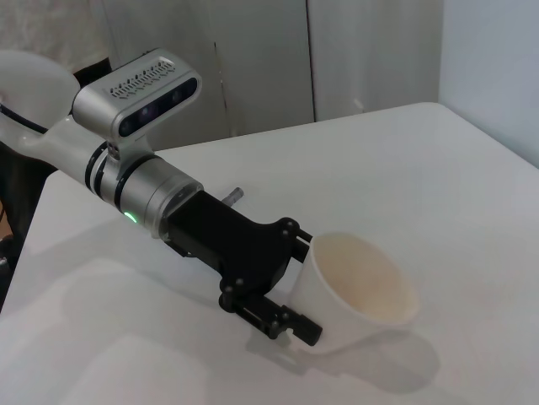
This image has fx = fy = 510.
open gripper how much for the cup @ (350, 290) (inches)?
3.5
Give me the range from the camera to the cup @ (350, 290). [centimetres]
41.2
